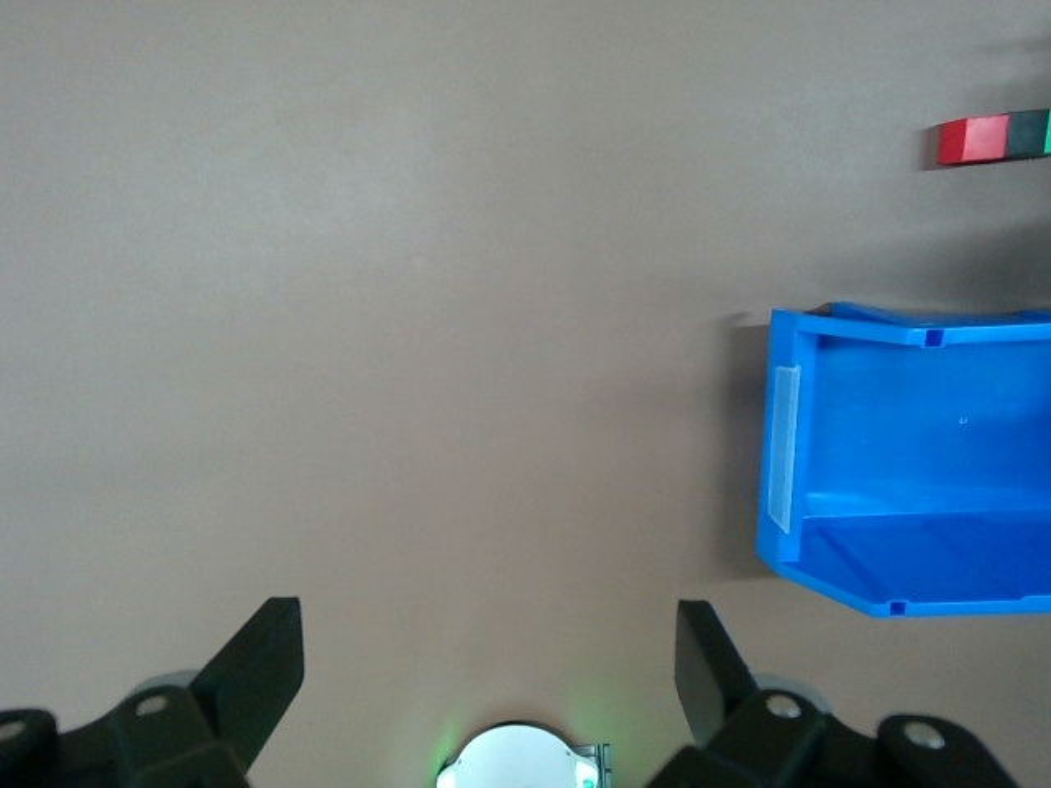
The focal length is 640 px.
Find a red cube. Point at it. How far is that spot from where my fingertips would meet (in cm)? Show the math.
Where the fingertips would meet: at (490, 641), depth ≈ 16.4 cm
Red cube: at (972, 140), depth ≈ 51.0 cm
Ahead = object depth - fingertip depth = 51.0 - 16.4 = 34.6 cm
Right of the fingertips ≈ 36.8 cm
Down from the fingertips ≈ -27.3 cm
Total distance = √(ahead² + right² + down²) = √(34.6² + 36.8² + (-27.3)²) = 57.4 cm
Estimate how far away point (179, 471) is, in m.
0.641
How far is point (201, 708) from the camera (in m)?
0.112
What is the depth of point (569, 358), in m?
0.604
